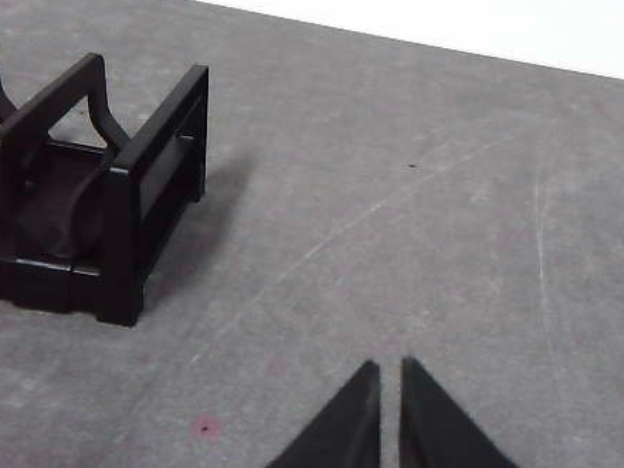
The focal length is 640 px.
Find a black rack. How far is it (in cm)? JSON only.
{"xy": [39, 221], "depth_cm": 27.2}
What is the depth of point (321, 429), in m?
0.093
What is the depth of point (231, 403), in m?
0.257
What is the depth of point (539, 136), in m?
0.552
